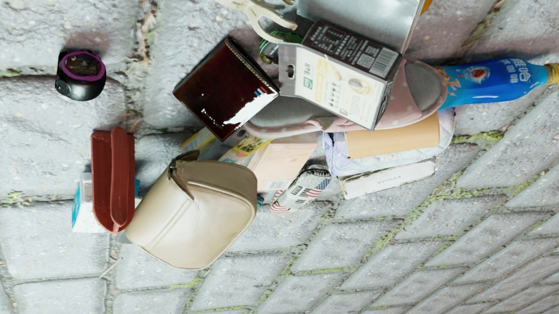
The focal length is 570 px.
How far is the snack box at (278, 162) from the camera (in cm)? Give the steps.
Endpoints: (257, 180), (316, 136)
Real size ≈ 12.3 cm
Size in pixels = √((316 - 257)² + (180 - 136)²) = 74 px
Distance from the camera = focal length × real size / size in pixels = 570 × 12.3 / 74 = 94.7 cm
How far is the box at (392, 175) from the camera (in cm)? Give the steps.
Endpoints: (340, 189), (435, 169)
Real size ≈ 17.0 cm
Size in pixels = √((435 - 340)² + (189 - 169)²) = 97 px
Distance from the camera = focal length × real size / size in pixels = 570 × 17.0 / 97 = 99.9 cm
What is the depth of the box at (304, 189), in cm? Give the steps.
Endpoints: (273, 214), (326, 166)
Real size ≈ 13.1 cm
Size in pixels = √((326 - 273)² + (214 - 166)²) = 72 px
Distance from the camera = focal length × real size / size in pixels = 570 × 13.1 / 72 = 103.7 cm
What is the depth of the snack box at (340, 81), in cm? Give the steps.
Endpoints: (278, 48), (390, 92)
Real size ≈ 13.9 cm
Size in pixels = √((390 - 278)² + (92 - 48)²) = 120 px
Distance from the camera = focal length × real size / size in pixels = 570 × 13.9 / 120 = 66.0 cm
